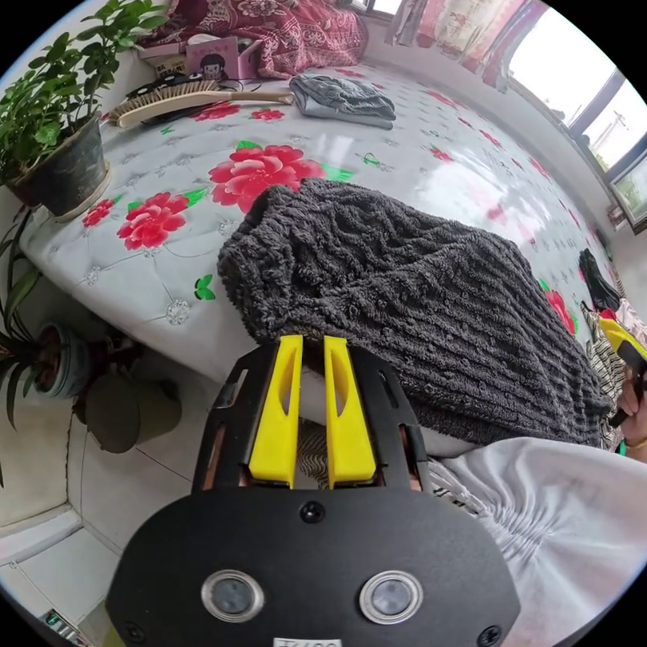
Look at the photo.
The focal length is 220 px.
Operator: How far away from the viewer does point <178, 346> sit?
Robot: 23.1 centimeters
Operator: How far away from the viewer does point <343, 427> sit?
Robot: 7.2 centimeters
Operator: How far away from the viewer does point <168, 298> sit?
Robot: 23.5 centimeters
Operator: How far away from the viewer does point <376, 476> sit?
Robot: 6.0 centimeters
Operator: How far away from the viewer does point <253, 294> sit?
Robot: 17.4 centimeters
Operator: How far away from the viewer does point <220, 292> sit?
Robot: 24.8 centimeters
